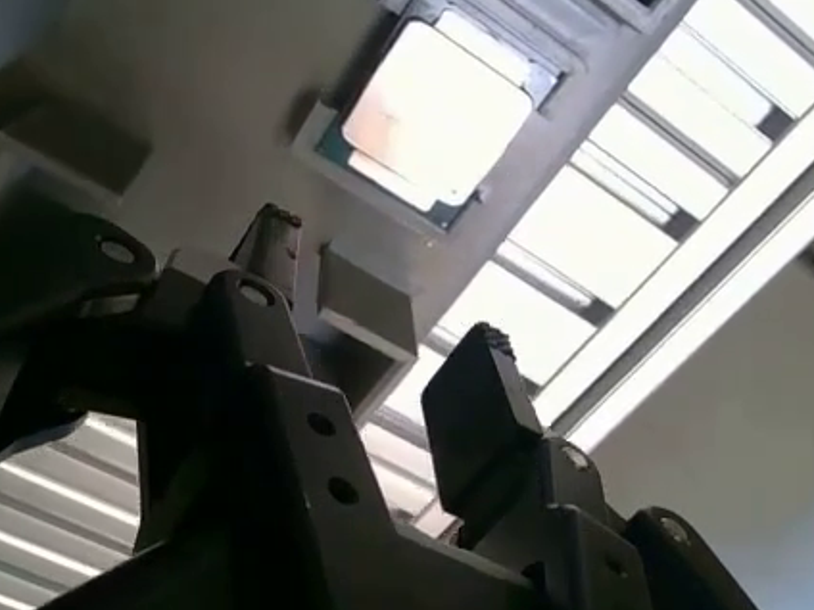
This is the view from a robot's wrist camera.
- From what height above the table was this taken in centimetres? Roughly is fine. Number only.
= 22
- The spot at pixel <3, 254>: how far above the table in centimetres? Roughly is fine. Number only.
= 14
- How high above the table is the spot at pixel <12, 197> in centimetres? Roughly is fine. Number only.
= 3
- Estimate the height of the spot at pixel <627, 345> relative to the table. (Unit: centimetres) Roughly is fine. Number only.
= 0
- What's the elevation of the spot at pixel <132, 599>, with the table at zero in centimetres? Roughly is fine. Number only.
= 18
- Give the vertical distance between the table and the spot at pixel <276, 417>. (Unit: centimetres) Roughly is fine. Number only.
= 16
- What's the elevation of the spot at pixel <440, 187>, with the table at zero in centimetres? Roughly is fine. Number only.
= 2
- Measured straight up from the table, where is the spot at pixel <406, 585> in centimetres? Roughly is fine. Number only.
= 18
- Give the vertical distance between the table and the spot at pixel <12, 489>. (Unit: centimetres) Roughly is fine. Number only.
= 0
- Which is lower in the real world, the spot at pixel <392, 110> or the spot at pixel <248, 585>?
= spot at pixel <392, 110>
